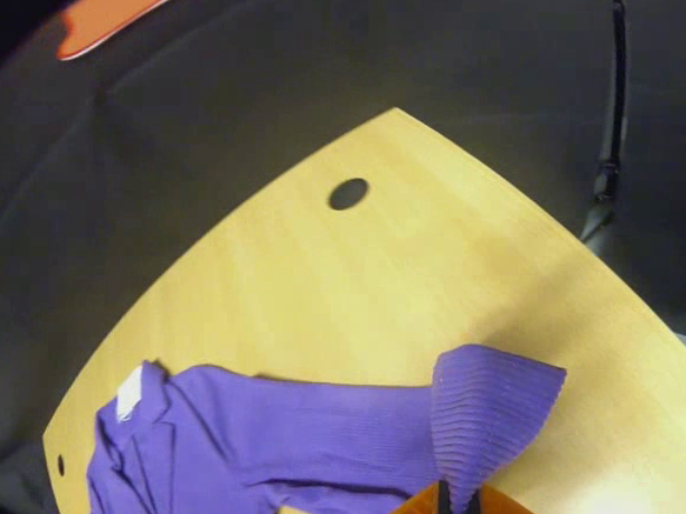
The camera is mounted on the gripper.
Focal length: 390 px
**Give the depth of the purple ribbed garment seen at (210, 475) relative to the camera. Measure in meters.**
About 0.314 meters

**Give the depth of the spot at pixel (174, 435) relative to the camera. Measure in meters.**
About 0.373 meters

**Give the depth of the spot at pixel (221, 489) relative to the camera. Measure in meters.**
About 0.297 meters

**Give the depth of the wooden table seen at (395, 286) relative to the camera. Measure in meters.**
About 0.340 meters

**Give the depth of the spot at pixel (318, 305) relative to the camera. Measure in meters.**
About 0.373 meters

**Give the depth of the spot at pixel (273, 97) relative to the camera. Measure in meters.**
About 0.437 meters

